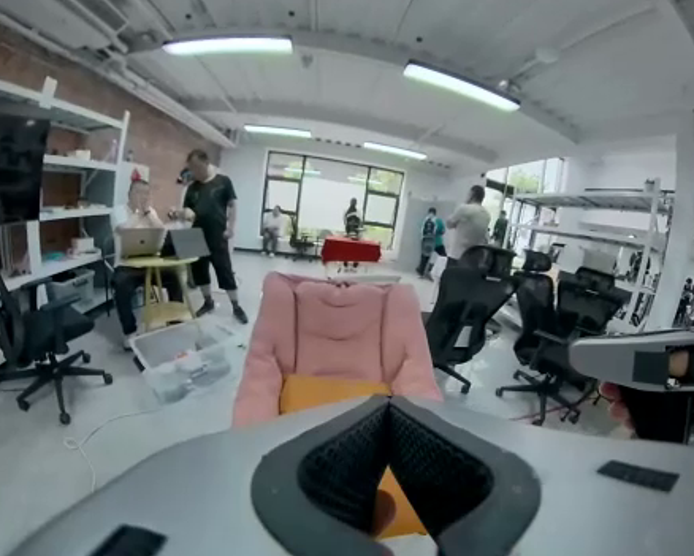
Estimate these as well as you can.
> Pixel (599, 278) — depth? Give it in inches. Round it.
About 44in
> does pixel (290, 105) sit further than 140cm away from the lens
Yes
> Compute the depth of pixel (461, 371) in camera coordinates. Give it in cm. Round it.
About 177cm
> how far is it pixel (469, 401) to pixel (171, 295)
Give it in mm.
About 2603mm
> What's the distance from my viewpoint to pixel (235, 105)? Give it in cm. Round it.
About 336cm
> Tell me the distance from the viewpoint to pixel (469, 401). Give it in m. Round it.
About 1.41m
